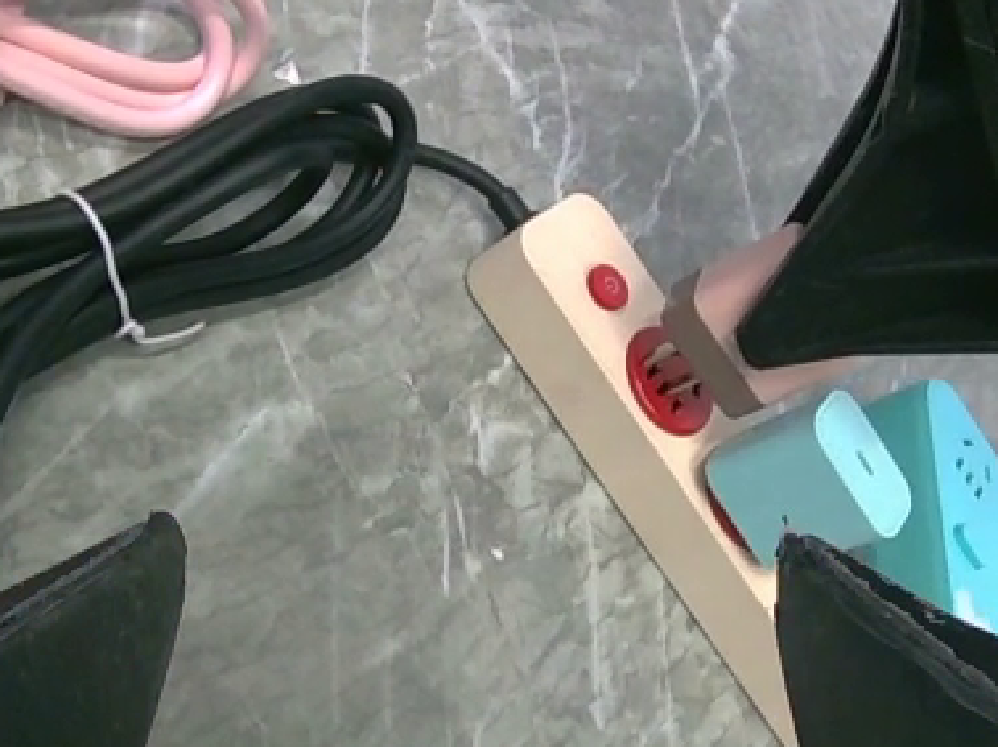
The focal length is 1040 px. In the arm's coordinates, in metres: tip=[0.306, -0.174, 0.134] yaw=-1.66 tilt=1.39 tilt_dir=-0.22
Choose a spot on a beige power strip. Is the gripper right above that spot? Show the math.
Beige power strip: at (563, 289)
Where the gripper would land: (187, 693)
Error right in the picture ≈ 0.084 m
Error up in the picture ≈ 0.127 m
Picture right, in the arm's axes = (cos(yaw), sin(yaw)) = (cos(-1.66), sin(-1.66)) = (-0.089, -0.996)
Picture up, in the arm's axes = (-sin(yaw), cos(yaw)) = (0.996, -0.089)
Move = error right * picture right + error up * picture up = 0.084 * (-0.089, -0.996) + 0.127 * (0.996, -0.089) = (0.119, -0.095) m
Target = tip + move = (0.306, -0.174) + (0.119, -0.095) = (0.425, -0.269) m
Length of the move = sqrt(0.119^2 + (-0.095)^2) = 0.152 m
Lined up (within 0.02 m)? 0.152 >= 0.02, so no
